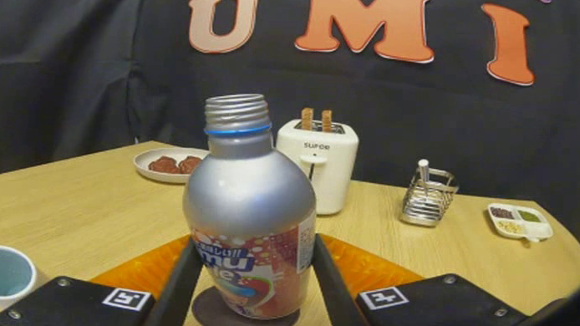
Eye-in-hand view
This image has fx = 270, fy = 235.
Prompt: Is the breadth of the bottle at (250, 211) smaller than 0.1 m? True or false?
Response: True.

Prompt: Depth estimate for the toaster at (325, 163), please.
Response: 0.39 m.

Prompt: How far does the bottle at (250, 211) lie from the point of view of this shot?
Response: 0.10 m.

